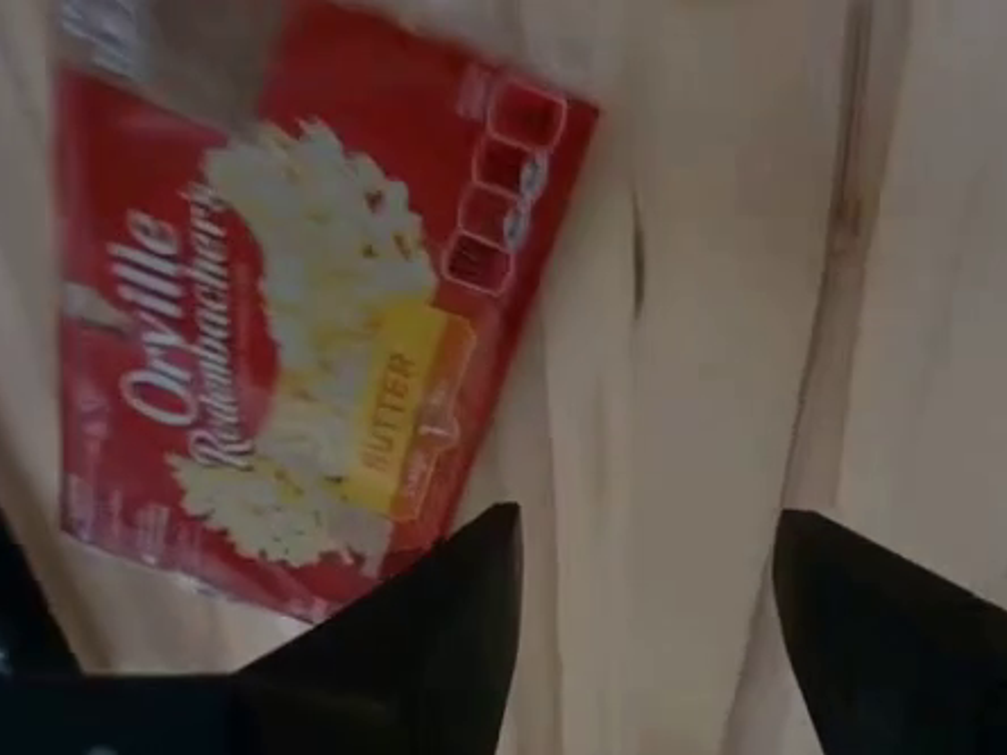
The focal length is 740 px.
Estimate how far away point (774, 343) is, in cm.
15.3
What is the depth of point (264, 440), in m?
0.181
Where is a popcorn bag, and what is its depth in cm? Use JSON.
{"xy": [314, 166], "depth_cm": 14.6}
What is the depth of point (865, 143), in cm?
13.3
